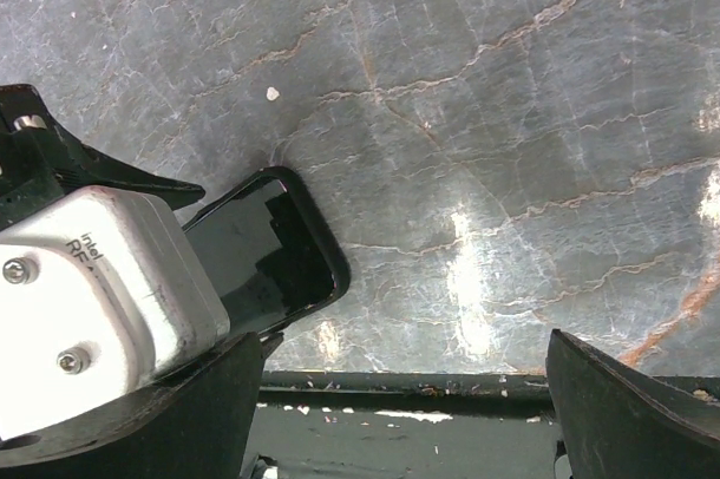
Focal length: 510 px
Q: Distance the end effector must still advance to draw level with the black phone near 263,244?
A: around 10.3 centimetres
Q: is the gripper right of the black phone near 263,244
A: yes
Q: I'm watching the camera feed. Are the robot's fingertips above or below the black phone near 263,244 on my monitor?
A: below
